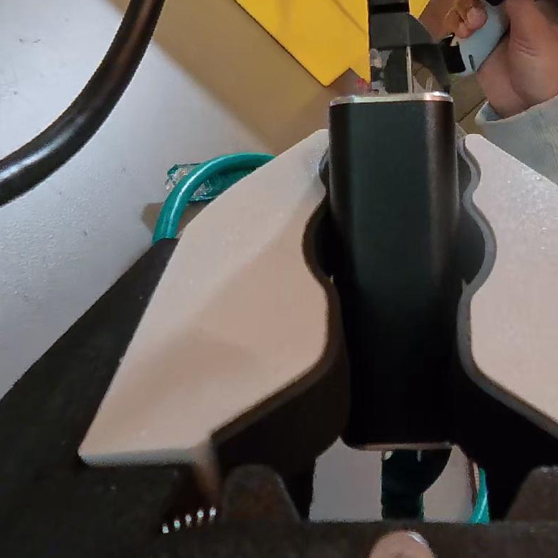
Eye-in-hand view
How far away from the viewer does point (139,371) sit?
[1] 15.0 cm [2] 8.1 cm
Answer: [2]
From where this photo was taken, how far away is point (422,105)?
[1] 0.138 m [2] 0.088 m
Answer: [2]
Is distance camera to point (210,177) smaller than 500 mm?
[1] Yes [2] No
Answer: [1]
